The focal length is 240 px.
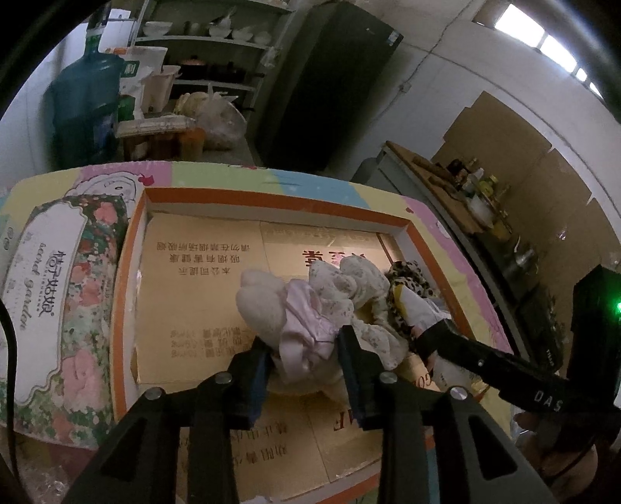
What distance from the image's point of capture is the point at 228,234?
0.622 ft

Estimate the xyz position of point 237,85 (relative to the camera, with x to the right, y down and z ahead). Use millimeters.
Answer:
(-499, -1310, 1244)

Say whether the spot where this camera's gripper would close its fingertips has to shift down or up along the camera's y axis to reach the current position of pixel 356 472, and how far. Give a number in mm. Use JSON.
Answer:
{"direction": "down", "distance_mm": 100}

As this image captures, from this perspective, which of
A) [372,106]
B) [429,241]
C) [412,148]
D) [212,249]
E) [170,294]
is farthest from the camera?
[372,106]

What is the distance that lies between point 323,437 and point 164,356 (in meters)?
0.112

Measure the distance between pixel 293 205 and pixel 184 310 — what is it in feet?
0.431

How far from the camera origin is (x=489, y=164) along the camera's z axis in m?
0.942

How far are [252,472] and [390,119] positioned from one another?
199.5cm

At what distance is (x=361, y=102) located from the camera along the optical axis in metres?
1.465

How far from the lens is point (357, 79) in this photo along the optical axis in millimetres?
1273

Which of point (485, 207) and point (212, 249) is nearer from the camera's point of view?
point (212, 249)

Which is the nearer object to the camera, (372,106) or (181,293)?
(181,293)

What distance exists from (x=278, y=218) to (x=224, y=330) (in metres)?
0.116

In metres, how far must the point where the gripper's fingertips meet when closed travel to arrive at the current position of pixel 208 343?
0.064

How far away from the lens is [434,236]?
0.373 m

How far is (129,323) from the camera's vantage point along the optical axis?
4.34 inches

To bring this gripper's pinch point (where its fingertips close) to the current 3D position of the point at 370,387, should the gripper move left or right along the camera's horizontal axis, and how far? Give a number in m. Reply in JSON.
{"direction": "right", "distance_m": 0.021}

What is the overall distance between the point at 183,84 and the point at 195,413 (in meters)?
1.809

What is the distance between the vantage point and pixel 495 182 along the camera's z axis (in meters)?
0.915

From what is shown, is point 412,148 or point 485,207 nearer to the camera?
point 485,207

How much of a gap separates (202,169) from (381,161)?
1017 millimetres

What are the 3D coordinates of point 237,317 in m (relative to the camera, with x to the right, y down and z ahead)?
(-0.048, 0.031, 0.154)

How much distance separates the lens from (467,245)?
0.697 metres

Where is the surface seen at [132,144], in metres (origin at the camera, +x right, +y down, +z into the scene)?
(-0.565, -0.407, 0.525)

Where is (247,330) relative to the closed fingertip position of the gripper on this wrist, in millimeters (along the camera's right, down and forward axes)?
(-40, 5, 21)

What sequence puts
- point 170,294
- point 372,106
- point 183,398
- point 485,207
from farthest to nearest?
point 372,106 > point 485,207 > point 170,294 > point 183,398

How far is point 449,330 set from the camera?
14.8cm
